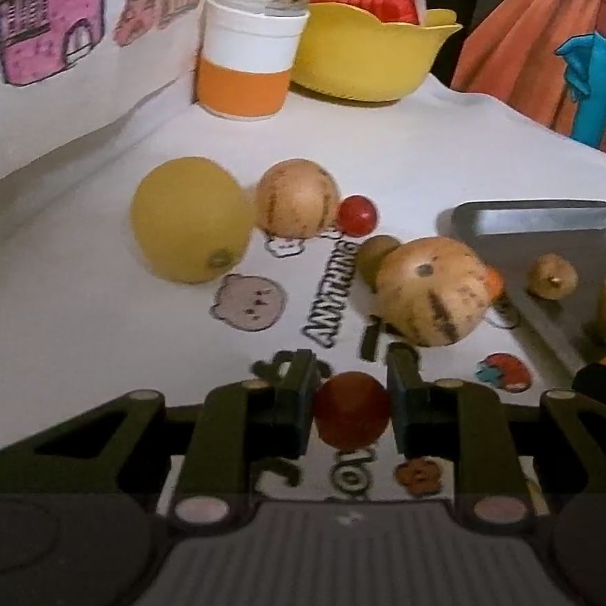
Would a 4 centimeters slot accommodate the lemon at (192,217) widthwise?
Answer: no
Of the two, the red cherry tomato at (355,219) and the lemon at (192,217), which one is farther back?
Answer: red cherry tomato
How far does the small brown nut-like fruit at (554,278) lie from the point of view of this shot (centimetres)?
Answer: 27.4
